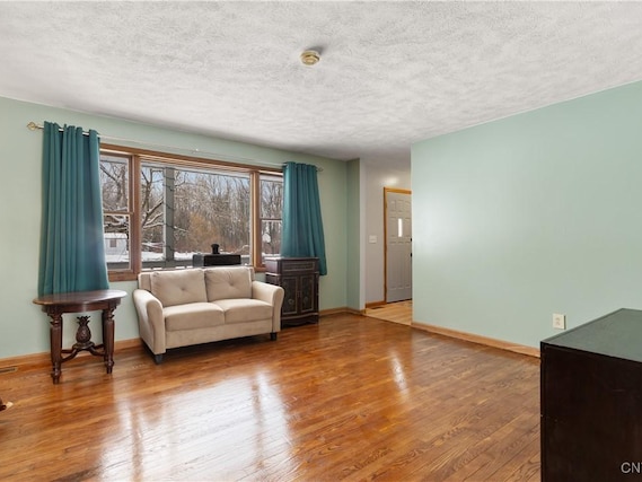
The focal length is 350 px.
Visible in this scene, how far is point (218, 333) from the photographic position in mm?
3548

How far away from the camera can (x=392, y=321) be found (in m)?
5.03

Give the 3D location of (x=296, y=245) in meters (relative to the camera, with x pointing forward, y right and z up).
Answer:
(4.94, -0.36, -0.06)

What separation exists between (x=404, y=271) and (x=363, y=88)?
4319 mm

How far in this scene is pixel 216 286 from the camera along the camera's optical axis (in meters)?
4.04

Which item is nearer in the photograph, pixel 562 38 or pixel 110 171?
pixel 562 38

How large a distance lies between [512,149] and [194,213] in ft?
12.0

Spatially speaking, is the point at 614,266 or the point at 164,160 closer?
the point at 614,266

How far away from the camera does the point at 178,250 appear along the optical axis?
13.8 feet

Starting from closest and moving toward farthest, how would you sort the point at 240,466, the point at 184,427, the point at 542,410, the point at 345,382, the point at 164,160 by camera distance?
the point at 542,410 < the point at 240,466 < the point at 184,427 < the point at 345,382 < the point at 164,160

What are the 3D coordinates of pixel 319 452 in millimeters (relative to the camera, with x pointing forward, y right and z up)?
(1869, -9, -1125)

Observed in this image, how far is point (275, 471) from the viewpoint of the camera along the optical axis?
1709 millimetres

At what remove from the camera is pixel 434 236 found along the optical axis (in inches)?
176

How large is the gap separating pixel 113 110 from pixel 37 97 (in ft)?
1.94

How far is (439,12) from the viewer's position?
198cm

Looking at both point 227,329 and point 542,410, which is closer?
point 542,410

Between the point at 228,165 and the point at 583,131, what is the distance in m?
3.76

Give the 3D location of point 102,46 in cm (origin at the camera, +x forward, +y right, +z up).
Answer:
(222, -143, 127)

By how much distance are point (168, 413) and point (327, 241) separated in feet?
11.9

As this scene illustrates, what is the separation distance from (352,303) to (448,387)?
2.95 meters

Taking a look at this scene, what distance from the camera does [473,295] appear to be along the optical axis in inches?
160

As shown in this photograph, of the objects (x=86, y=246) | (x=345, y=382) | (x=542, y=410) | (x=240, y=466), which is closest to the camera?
(x=542, y=410)

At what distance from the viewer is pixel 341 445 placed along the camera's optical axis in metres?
1.93
